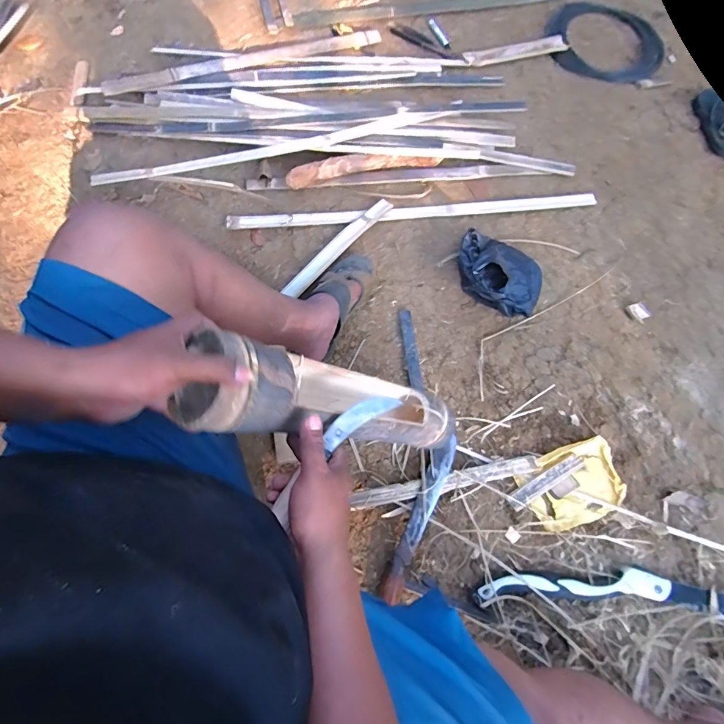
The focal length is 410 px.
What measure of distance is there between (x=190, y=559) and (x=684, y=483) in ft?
3.081

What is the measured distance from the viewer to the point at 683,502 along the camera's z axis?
80.3 cm

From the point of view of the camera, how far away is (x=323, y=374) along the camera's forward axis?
0.528 metres

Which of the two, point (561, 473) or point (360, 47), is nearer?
point (561, 473)

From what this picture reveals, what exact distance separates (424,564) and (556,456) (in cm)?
32.2

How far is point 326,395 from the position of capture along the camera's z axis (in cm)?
57.6

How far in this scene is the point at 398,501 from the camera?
29.76 inches

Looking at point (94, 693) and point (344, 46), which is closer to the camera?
point (94, 693)

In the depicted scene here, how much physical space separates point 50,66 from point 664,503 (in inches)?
73.36

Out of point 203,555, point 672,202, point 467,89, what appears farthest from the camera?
point 467,89

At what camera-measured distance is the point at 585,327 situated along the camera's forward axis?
0.923 meters

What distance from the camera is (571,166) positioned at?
3.575 feet

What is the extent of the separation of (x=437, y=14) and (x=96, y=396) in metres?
1.502

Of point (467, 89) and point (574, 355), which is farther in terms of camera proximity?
point (467, 89)

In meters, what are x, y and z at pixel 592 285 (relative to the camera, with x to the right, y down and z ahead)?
(0.531, -0.175, 0.959)

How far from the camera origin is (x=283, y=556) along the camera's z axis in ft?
1.125

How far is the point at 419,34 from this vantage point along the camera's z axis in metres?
1.236

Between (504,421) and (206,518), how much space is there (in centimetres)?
66.5

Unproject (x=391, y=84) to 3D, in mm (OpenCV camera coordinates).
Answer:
(80, -762, 1131)

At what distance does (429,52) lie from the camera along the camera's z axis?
3.946 feet

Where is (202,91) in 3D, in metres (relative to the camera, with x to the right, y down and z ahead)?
(-0.419, -0.709, 1.069)

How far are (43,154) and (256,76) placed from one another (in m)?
0.573

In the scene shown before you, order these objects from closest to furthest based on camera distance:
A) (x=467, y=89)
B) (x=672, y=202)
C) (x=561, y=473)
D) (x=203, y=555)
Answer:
(x=203, y=555), (x=561, y=473), (x=672, y=202), (x=467, y=89)
